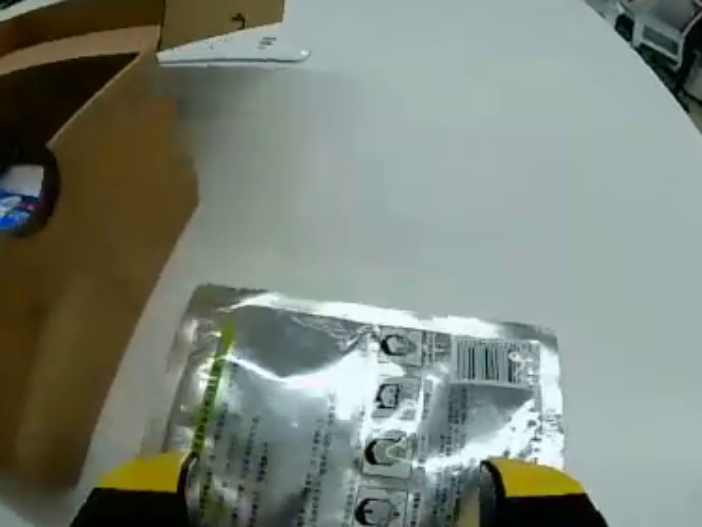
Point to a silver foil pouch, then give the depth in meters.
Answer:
[373,437], 0.134 meters

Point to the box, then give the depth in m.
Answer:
(63, 296), 0.104 m

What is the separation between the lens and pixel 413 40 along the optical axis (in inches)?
12.84

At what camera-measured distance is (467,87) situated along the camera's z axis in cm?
28.0

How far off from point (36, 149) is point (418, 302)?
0.744 feet

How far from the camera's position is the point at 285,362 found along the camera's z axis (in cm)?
14.9

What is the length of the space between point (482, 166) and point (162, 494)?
22.6cm

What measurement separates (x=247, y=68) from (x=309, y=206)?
0.164 m

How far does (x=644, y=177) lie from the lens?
23.9 cm

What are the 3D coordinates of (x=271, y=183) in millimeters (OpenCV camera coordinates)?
(-42, -43, 208)

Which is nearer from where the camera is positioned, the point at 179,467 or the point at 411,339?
the point at 179,467

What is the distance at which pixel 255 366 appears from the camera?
14.7 centimetres

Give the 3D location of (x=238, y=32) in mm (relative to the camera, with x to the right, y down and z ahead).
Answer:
(-103, -222, 323)

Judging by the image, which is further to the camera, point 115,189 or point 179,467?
point 115,189

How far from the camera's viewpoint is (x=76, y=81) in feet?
0.441

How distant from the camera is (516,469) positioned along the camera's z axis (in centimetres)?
8.6

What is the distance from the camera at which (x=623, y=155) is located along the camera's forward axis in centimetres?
25.1

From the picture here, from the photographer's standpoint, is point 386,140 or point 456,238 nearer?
point 456,238

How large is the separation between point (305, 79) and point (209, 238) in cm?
15.7
